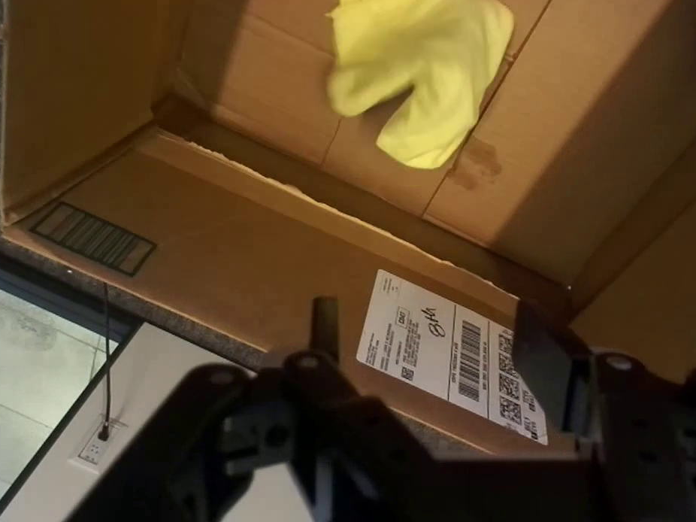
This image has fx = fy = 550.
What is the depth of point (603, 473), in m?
0.086
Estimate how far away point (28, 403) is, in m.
2.152
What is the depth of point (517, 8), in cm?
45.8
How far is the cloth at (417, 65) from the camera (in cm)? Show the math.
Physical span ≈ 14.4 cm
Opposite edges: (333, 31), (484, 93)
Span in pixels = √((484 − 333)² + (93 − 31)²) = 163 px
Distance = focal length × physical span ÷ span in pixels = 550 × 14.4 ÷ 163 = 48.6 cm
